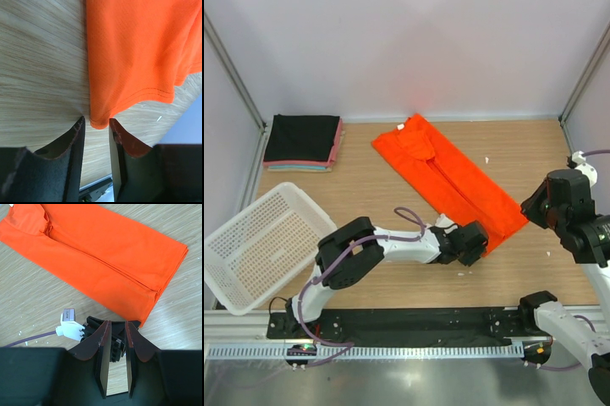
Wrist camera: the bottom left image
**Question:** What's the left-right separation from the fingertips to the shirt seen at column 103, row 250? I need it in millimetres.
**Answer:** 43 millimetres left

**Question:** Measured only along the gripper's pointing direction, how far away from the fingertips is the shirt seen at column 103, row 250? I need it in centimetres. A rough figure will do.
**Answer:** ~30 centimetres

